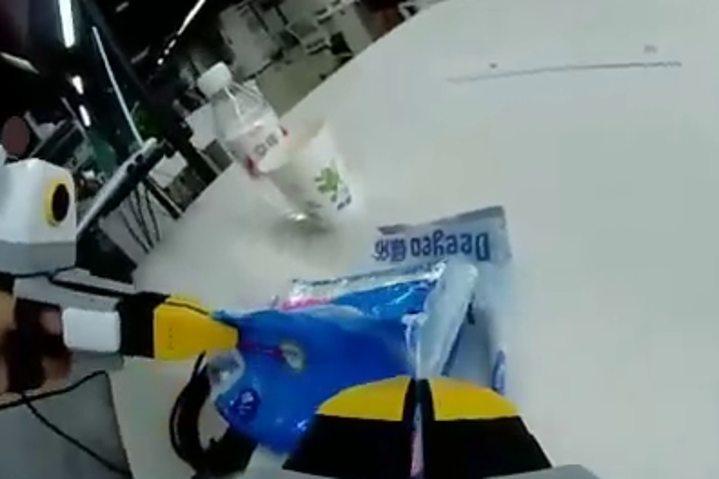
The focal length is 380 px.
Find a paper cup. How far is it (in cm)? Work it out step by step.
Pixel: (305, 167)
Edges: (280, 191), (342, 164)
Span in pixels = √((342 - 280)² + (191 - 164)²) = 68 px
True span ≈ 5.8 cm
Distance = focal length × true span / span in pixels = 380 × 5.8 / 68 = 32.4 cm
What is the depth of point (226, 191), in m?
0.601
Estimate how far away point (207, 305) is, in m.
0.347
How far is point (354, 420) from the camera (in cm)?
7.9
